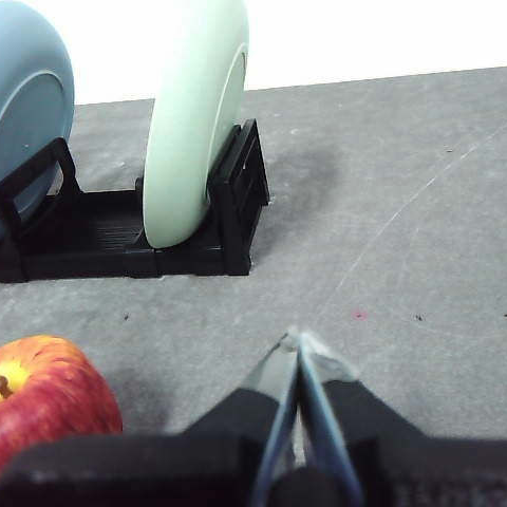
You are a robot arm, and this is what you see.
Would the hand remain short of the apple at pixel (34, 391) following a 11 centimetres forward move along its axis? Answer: No.
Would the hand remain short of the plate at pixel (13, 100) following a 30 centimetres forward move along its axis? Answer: No.
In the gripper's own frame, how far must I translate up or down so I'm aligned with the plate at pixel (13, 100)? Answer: It's 50 millimetres up in the gripper's frame.
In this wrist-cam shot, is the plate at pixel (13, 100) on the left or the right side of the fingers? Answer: Looks like left.
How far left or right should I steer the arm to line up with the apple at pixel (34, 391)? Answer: It's 109 millimetres left.
